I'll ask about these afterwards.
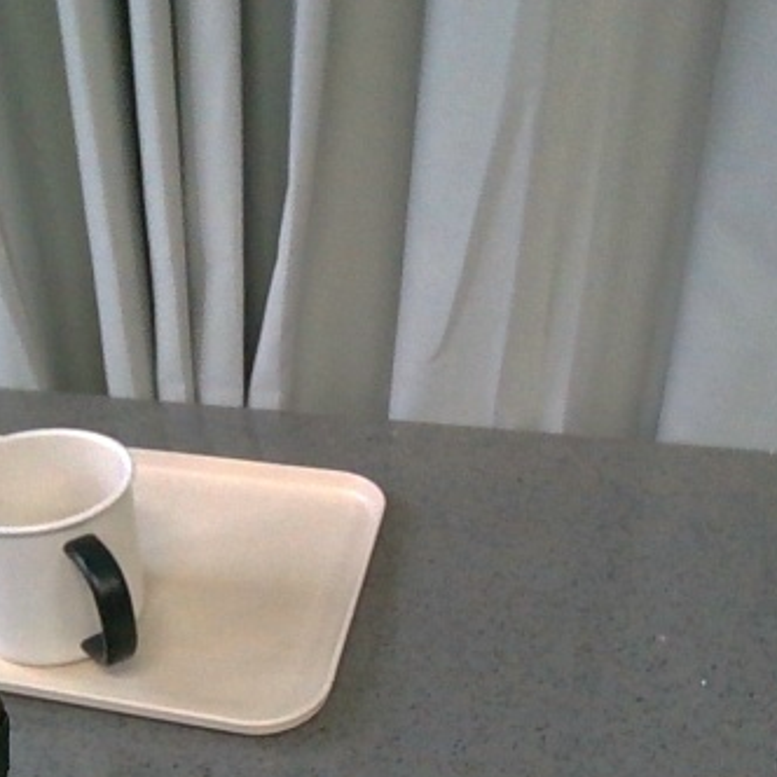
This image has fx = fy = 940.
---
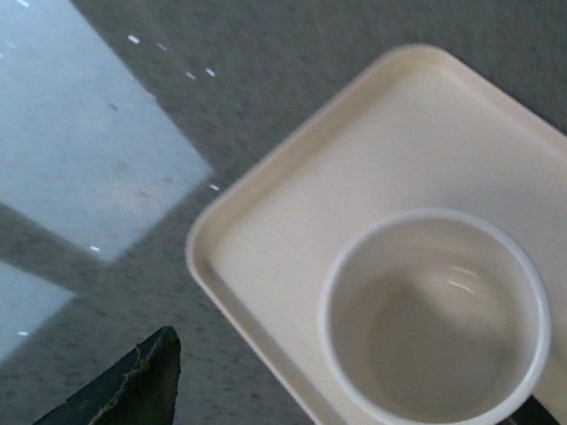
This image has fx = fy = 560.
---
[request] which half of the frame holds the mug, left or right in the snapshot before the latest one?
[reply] left
